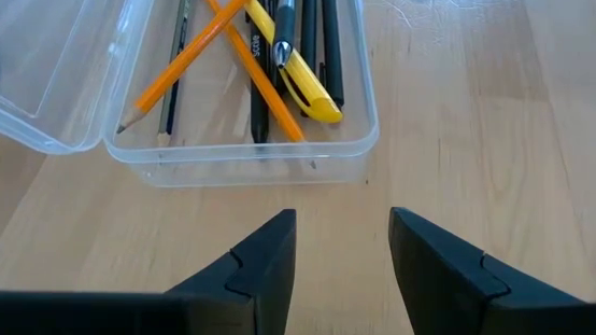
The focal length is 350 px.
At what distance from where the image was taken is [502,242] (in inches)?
6.21

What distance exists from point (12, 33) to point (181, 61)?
138 millimetres

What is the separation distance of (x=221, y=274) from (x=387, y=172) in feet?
0.428

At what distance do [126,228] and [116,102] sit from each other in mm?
72

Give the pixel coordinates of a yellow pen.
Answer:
(292,68)

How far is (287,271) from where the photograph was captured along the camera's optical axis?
8.9 cm

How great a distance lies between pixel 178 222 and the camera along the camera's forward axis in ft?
0.552

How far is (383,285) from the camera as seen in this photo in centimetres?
15.3

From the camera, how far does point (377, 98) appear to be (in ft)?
0.662

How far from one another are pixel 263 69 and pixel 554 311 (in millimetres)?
186

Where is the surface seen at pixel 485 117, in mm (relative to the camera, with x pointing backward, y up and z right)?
(-194, 28, 105)

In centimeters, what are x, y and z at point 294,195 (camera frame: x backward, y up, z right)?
(-17.5, -1.4, -0.2)

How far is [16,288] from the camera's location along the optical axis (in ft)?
0.506

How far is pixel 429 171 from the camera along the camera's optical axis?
7.06 inches

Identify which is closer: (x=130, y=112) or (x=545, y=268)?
(x=545, y=268)

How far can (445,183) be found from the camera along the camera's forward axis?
17.5cm

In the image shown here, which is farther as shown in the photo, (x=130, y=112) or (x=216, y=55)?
(x=216, y=55)

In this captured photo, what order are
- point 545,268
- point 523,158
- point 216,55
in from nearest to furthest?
point 545,268 < point 523,158 < point 216,55
